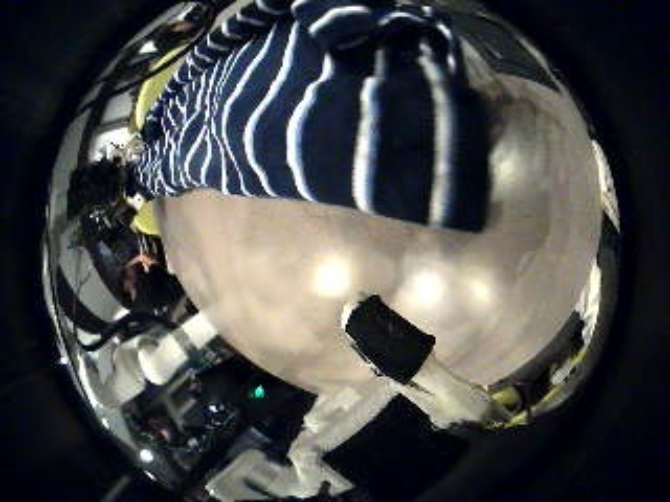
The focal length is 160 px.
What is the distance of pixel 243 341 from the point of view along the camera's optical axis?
25.3 cm

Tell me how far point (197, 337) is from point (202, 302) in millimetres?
198

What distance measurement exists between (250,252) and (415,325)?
6.30 inches

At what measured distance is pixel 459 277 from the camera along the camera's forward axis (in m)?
0.081

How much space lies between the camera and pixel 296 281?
0.134 metres

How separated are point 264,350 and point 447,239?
11.45 inches

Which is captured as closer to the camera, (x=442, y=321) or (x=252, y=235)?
(x=442, y=321)

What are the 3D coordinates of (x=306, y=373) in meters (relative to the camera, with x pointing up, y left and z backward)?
(-0.194, 0.035, -0.199)

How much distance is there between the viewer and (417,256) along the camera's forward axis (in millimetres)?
89

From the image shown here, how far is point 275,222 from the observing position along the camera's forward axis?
0.121 m

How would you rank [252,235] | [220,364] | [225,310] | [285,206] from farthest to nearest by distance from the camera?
[220,364] > [225,310] > [252,235] > [285,206]

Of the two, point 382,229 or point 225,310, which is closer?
point 382,229

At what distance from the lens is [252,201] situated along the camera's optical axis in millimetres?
124

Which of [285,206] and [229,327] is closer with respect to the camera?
[285,206]

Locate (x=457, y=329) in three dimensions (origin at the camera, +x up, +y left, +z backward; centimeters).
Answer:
(-6.4, -9.9, -9.1)

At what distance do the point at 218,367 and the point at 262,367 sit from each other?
310 mm

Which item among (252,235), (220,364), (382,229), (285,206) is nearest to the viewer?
(382,229)

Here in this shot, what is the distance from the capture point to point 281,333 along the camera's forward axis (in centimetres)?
17.8

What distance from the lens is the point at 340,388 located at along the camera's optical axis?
182 millimetres

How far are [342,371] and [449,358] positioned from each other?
0.400ft

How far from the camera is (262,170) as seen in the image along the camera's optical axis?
8.3 centimetres

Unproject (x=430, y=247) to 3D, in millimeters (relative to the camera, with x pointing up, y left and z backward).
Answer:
(-1, -60, -84)

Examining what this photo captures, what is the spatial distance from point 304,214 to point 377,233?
0.169 feet
